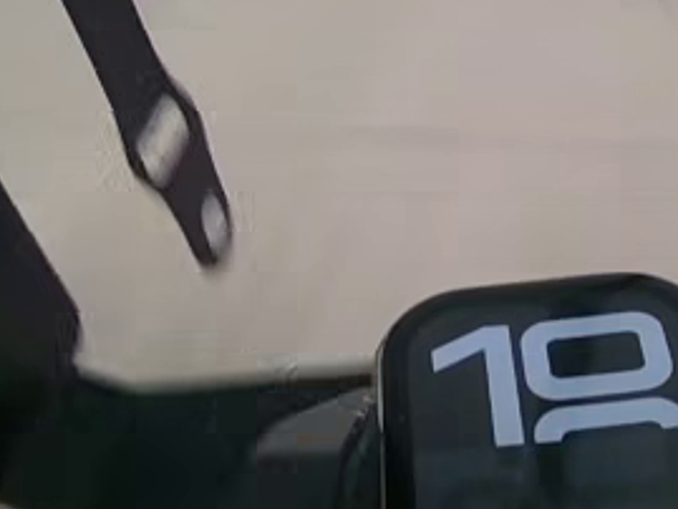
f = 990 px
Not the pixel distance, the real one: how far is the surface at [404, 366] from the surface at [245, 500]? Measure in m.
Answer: About 0.03 metres, straight-line.
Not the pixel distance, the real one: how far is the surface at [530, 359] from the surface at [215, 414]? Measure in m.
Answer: About 0.21 metres, straight-line.
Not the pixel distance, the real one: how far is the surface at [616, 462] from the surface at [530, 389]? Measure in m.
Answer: About 0.01 metres, straight-line.
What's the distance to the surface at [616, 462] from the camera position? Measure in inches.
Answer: Its depth is about 3 inches.
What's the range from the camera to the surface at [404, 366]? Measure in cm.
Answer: It's about 10 centimetres away.
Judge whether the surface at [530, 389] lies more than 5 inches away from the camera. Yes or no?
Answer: no
